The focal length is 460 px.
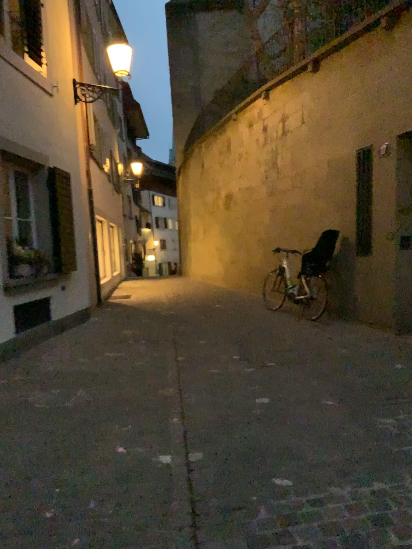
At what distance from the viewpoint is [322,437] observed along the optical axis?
2.89 meters

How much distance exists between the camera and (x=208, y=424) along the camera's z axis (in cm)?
325

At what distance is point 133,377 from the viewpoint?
4320 millimetres

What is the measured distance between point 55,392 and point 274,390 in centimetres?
186

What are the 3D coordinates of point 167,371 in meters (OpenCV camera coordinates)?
(-0.38, 1.02, 4.55)

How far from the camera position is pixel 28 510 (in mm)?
2230

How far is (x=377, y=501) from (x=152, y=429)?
1574mm

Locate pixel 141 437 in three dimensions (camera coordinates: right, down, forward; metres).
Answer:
(-0.43, 1.14, 3.08)

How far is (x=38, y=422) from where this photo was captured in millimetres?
3301

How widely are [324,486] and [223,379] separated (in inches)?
77.1

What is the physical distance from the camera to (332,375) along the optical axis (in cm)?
411

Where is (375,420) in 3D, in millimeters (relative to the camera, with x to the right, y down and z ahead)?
(1149, 1024, 3078)

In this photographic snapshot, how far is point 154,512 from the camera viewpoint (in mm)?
2217

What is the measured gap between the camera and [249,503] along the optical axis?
88.8 inches

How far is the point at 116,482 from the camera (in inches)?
98.8
